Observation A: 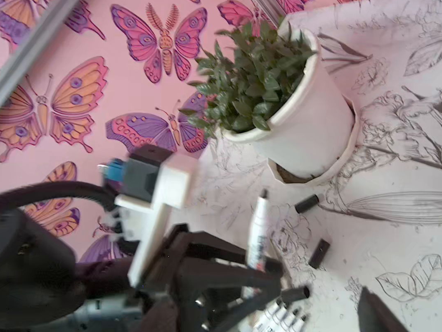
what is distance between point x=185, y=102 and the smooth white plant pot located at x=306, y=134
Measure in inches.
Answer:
18.3 inches
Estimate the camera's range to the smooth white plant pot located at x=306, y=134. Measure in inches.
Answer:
13.2 inches
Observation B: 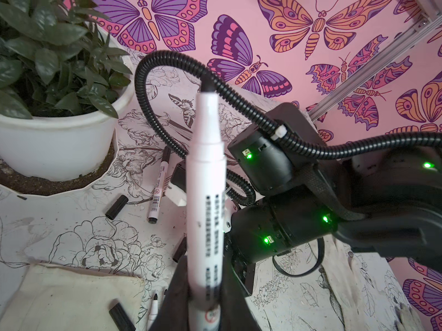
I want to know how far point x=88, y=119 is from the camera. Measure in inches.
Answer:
6.0 inches
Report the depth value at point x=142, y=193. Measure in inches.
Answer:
11.5 inches
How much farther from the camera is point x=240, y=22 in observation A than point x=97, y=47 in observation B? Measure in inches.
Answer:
22.2 inches
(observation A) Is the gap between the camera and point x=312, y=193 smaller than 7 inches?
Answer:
no
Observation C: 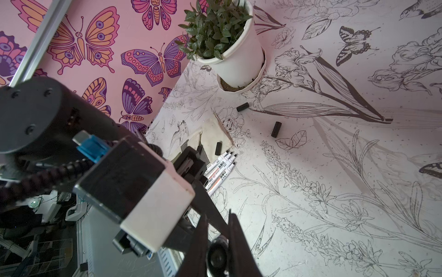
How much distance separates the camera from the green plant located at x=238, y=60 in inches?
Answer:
14.7 inches
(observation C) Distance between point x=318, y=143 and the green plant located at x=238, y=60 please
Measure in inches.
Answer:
9.7 inches
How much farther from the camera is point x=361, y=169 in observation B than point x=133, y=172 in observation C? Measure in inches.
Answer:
3.9 inches
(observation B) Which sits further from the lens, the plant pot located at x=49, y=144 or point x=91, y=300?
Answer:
point x=91, y=300
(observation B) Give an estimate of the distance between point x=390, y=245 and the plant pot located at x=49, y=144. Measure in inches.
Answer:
11.4 inches
